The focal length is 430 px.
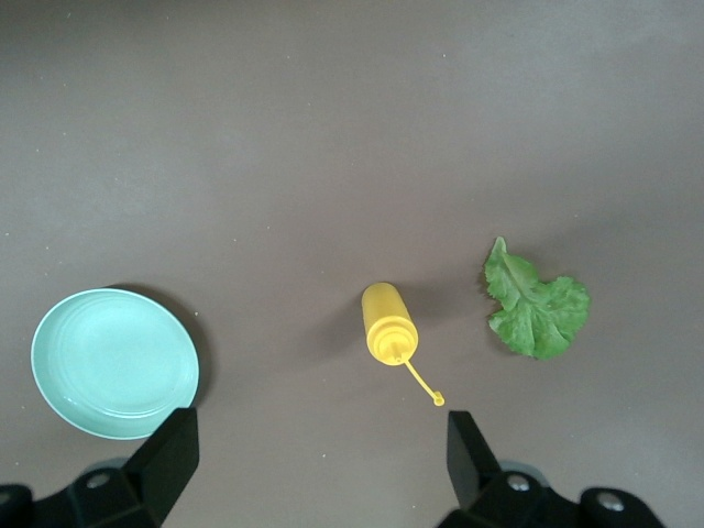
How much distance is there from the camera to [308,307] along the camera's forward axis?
53.0cm

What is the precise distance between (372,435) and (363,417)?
0.029m

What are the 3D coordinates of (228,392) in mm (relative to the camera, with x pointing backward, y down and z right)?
(-553, 165, -165)

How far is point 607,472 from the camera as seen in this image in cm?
59.5

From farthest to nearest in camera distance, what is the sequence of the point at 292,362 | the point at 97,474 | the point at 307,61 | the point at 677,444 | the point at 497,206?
1. the point at 677,444
2. the point at 292,362
3. the point at 497,206
4. the point at 307,61
5. the point at 97,474

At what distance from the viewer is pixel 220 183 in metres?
0.494

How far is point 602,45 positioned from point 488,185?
0.641 feet

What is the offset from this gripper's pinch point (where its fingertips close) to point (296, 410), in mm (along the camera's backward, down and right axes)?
(-398, 132, -66)

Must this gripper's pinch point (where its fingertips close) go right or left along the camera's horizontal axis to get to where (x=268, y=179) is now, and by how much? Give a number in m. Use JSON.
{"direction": "left", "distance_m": 0.089}

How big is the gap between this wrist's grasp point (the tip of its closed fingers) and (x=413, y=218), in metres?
0.374

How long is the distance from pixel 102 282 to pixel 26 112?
0.205m

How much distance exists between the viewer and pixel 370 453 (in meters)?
0.579

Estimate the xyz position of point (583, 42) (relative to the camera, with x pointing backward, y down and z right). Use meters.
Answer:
(-0.472, -0.250, 0.256)

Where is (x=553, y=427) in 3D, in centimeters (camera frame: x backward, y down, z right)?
(-57.8, 22.1, 27.2)

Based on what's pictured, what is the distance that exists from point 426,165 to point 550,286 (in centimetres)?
21.6

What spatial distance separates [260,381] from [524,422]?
1.179 ft

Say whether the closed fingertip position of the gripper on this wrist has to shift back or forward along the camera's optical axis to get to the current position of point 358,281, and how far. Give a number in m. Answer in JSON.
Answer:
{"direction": "forward", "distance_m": 0.361}

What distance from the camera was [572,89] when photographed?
482mm

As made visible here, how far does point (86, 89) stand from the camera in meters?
0.468

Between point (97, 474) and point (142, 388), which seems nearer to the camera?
point (97, 474)

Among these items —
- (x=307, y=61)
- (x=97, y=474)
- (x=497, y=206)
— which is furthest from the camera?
(x=497, y=206)

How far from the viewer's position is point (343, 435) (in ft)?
1.874

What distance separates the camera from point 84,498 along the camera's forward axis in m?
0.098

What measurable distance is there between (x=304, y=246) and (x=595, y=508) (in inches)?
17.42

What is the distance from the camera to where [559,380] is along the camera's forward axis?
0.563 metres

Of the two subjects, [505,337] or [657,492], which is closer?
[505,337]

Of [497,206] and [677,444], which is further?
[677,444]
